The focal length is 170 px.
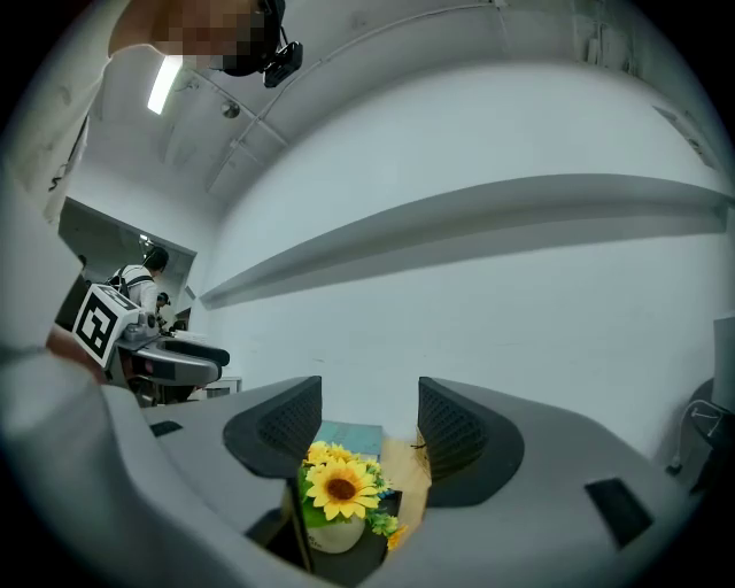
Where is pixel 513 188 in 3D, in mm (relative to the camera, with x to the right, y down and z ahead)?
(443, -306, 385)

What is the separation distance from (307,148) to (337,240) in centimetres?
110.4

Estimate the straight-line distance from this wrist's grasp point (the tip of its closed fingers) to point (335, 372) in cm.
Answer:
64.2

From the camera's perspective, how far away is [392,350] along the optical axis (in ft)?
1.900

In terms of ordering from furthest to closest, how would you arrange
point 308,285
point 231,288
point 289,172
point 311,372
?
1. point 231,288
2. point 289,172
3. point 308,285
4. point 311,372

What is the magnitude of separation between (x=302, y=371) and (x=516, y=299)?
90.3cm

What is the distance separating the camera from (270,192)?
122.5 centimetres

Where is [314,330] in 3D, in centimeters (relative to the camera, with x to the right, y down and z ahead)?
(-24.9, 18.8, 78.4)

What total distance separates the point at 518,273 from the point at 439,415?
1.870ft

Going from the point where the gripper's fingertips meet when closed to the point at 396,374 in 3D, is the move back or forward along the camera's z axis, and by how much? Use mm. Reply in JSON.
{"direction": "forward", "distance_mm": 441}

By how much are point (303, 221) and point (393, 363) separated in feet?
2.447

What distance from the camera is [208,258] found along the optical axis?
2.033 metres

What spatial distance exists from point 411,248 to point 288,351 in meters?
0.783

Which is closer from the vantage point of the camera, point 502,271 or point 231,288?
point 502,271

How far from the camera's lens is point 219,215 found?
2.252 metres

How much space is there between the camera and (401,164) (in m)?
0.575

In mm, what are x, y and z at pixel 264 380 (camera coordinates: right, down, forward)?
(-621, 550, 895)

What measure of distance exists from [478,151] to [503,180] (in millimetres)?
170

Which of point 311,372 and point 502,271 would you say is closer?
point 502,271

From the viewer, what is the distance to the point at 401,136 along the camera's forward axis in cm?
63.3

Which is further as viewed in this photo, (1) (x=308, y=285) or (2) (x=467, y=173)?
(1) (x=308, y=285)

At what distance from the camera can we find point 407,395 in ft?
1.677

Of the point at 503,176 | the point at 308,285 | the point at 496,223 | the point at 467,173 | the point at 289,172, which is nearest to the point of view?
the point at 503,176

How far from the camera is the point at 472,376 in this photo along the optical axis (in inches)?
17.14

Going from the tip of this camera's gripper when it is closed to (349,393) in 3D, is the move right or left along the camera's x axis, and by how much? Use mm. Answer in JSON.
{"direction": "left", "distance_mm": 60}

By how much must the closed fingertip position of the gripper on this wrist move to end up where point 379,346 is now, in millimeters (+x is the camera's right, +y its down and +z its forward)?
(52, 149, 500)

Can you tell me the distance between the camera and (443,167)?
0.479 m
